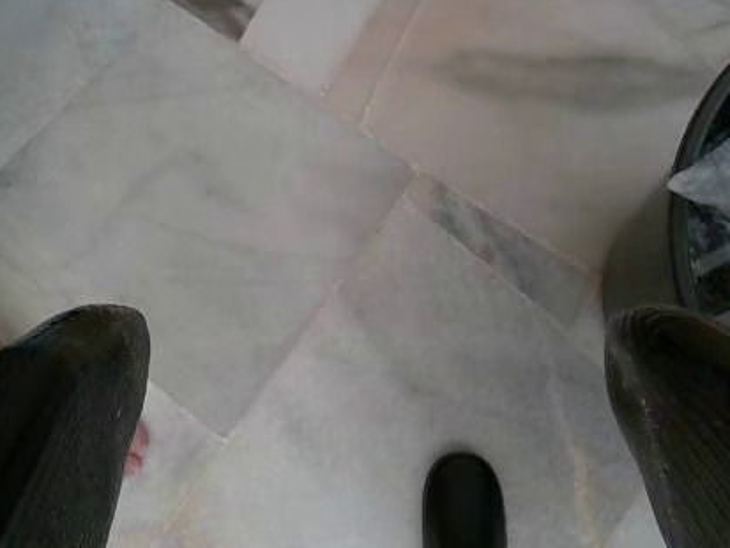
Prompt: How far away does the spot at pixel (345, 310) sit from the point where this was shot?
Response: 63.8 cm or so.

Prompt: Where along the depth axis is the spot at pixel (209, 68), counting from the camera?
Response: Its depth is about 68.1 cm.

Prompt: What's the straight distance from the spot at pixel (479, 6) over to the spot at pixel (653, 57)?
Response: Close to 16.5 cm.

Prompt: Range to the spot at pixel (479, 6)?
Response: Approximately 66.9 cm.

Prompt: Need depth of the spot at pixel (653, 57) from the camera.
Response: Roughly 65.2 cm from the viewpoint.

